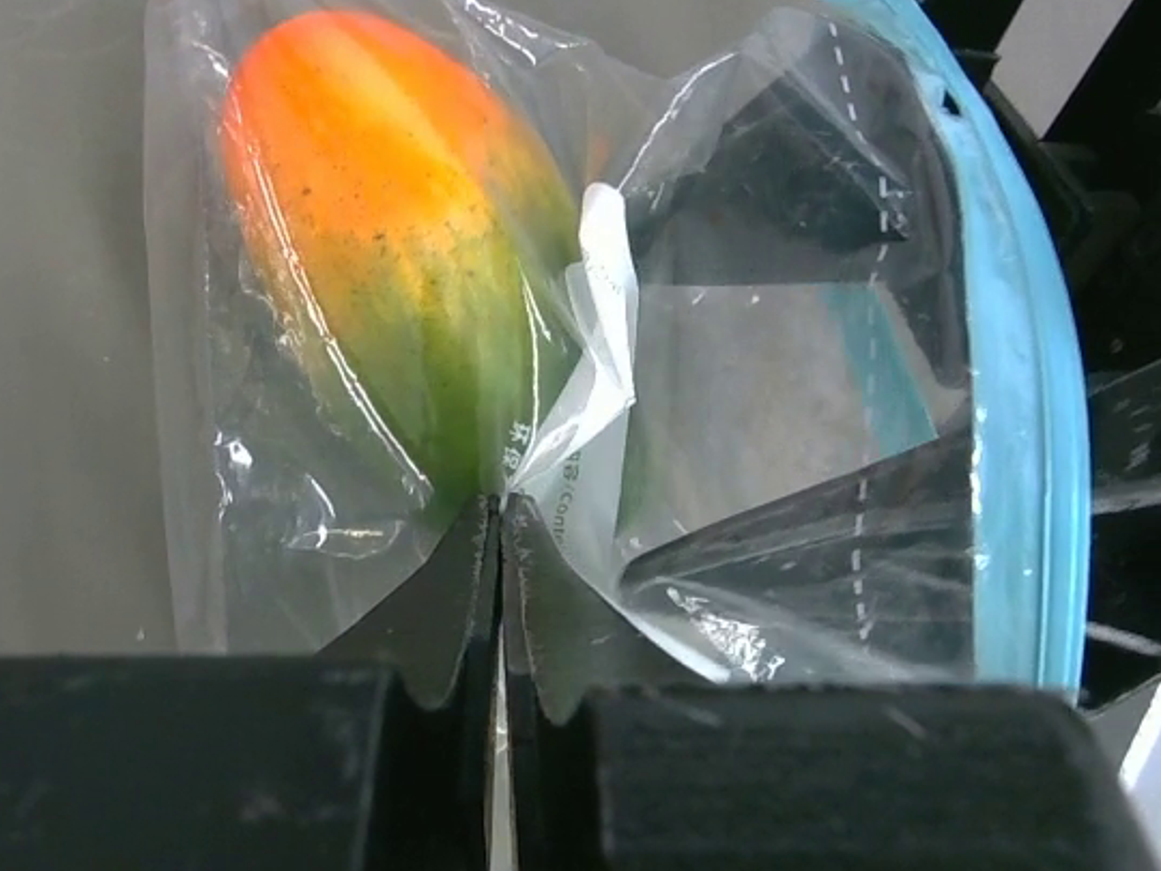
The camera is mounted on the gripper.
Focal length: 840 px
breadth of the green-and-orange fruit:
0.057 m
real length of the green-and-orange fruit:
0.088 m
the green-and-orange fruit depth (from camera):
0.141 m
